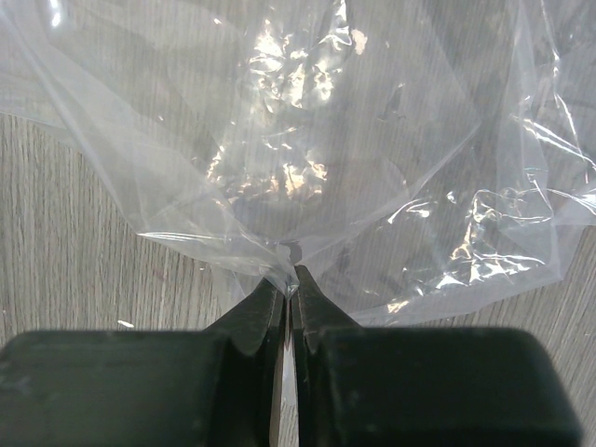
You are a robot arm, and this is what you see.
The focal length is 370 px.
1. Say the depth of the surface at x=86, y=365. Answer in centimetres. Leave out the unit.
3
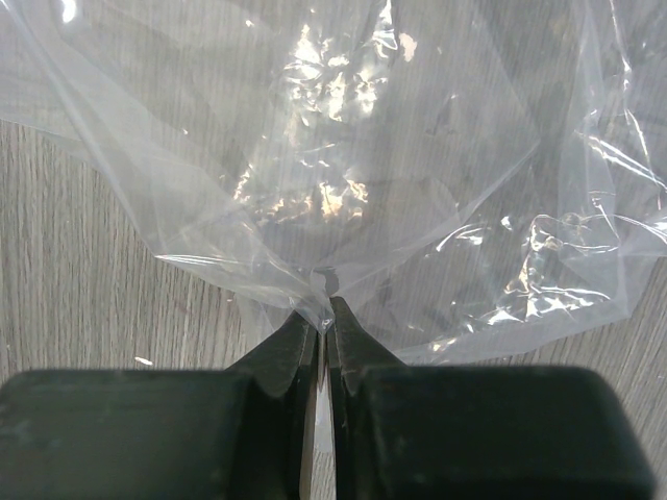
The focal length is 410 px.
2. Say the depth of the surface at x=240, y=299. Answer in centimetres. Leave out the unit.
19
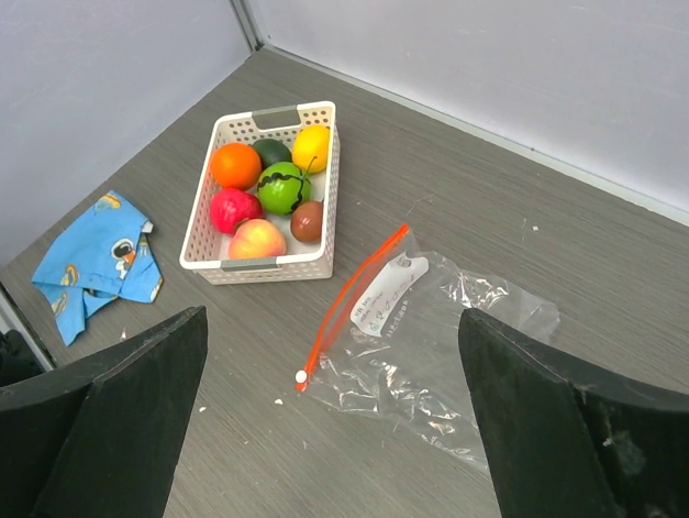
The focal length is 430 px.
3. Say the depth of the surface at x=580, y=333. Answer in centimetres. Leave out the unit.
52
